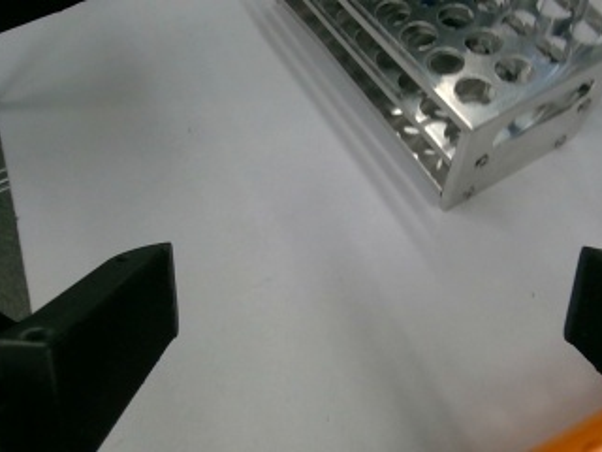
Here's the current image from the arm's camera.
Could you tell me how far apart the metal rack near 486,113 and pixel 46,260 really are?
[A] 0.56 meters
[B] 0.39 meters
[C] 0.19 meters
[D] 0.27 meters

[D] 0.27 meters

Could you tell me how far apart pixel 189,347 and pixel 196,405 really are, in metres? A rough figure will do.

0.03 meters.

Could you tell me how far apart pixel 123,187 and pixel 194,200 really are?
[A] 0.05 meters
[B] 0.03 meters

[A] 0.05 meters

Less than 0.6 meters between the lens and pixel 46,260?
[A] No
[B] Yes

[B] Yes

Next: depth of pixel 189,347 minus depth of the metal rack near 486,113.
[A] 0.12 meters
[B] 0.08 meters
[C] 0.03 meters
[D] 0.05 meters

[D] 0.05 meters

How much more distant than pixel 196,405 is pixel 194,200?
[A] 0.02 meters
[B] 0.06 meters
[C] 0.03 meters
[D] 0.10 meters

[B] 0.06 meters

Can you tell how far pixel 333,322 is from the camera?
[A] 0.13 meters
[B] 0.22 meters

[B] 0.22 meters

